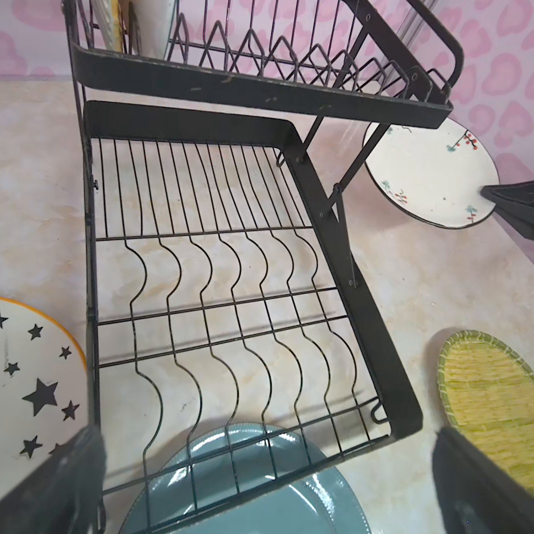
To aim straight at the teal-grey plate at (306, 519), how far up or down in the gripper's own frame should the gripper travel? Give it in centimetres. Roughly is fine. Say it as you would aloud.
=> twenty-four centimetres down
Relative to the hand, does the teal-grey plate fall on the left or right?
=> right
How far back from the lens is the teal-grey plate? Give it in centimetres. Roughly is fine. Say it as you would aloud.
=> thirty centimetres
